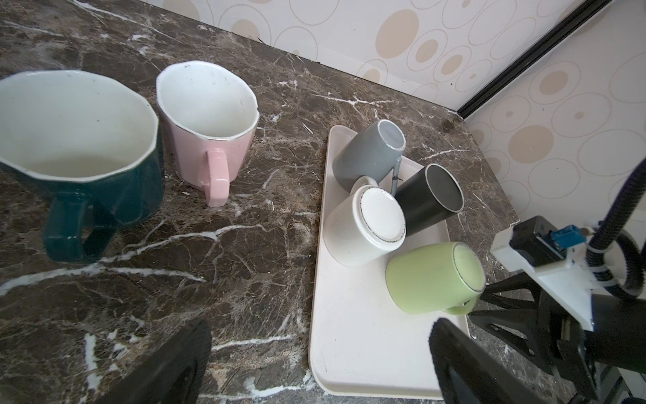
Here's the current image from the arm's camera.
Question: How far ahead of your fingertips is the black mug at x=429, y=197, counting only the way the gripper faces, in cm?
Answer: 22.7 centimetres

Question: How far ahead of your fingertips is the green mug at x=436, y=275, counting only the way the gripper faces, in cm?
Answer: 14.9 centimetres

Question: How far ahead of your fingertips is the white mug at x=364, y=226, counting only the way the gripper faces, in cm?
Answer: 15.6 centimetres

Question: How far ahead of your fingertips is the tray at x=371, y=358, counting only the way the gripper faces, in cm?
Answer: 10.7 centimetres

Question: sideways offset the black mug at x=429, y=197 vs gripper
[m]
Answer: 0.159 metres right

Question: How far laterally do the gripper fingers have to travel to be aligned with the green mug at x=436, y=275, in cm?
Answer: 14.6 centimetres right

